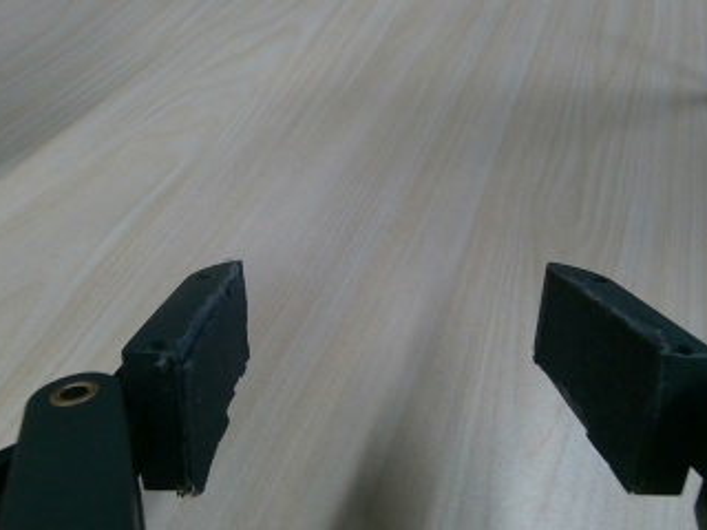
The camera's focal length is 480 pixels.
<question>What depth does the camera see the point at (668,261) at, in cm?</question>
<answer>about 18.6 cm</answer>
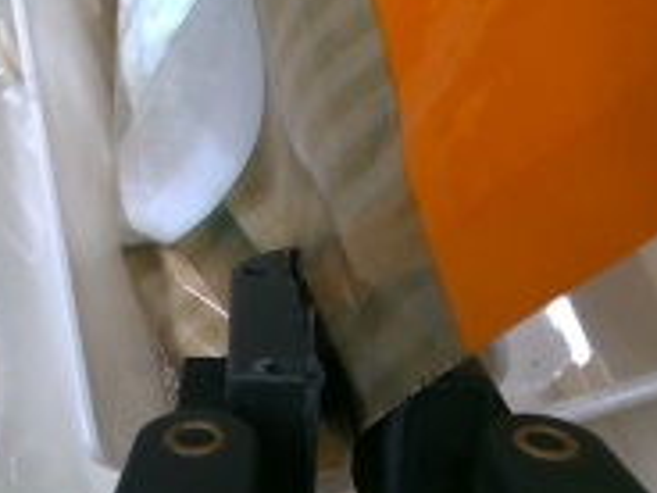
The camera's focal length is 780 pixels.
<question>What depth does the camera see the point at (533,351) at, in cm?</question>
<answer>about 16.8 cm</answer>
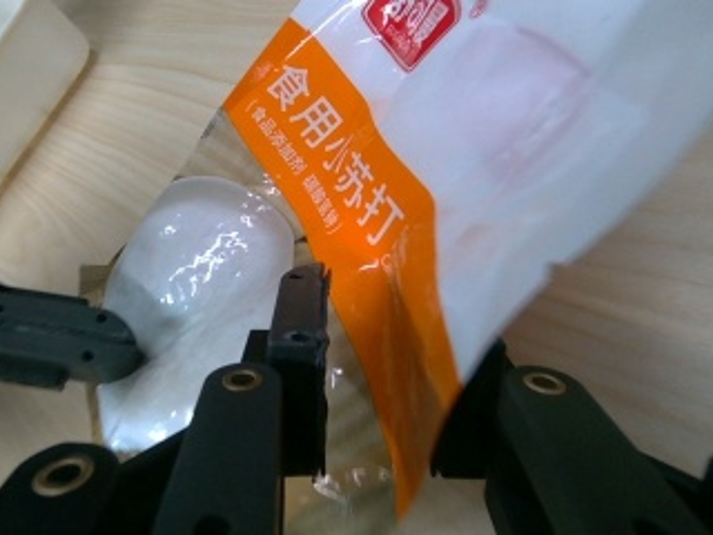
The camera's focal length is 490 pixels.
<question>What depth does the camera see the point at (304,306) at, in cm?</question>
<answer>about 8.3 cm</answer>
